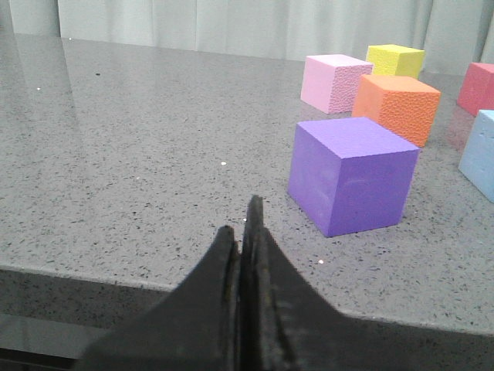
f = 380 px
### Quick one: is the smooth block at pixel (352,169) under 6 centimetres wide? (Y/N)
N

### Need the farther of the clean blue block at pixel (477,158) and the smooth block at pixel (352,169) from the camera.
the clean blue block

